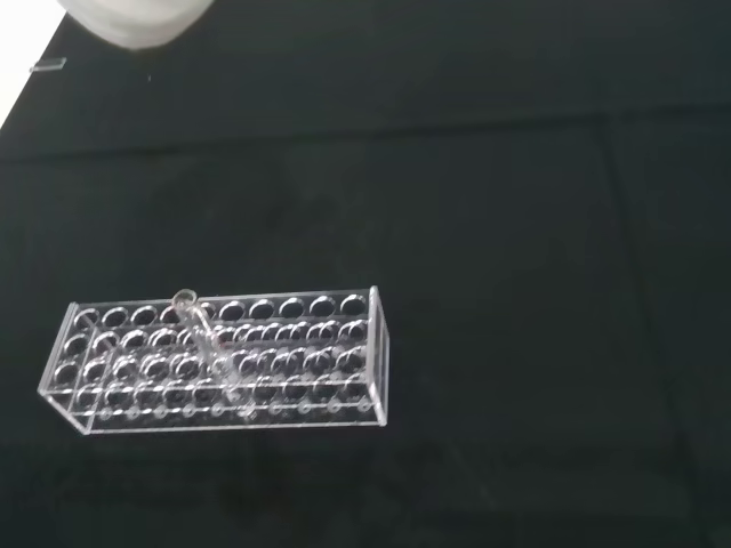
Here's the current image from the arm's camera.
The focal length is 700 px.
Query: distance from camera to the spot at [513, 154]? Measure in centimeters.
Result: 70.1 centimeters.
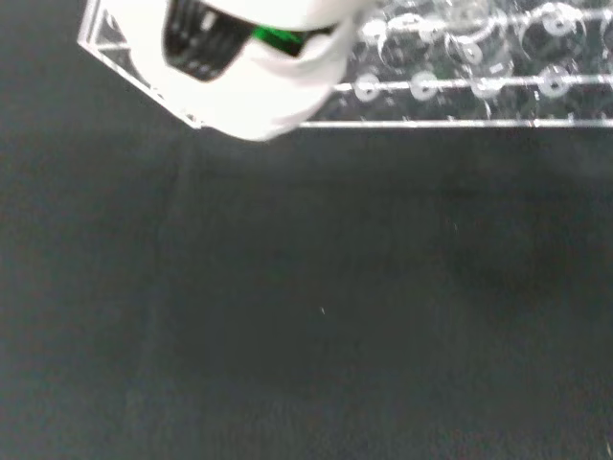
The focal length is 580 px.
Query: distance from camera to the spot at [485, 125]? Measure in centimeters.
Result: 22.4 centimeters.
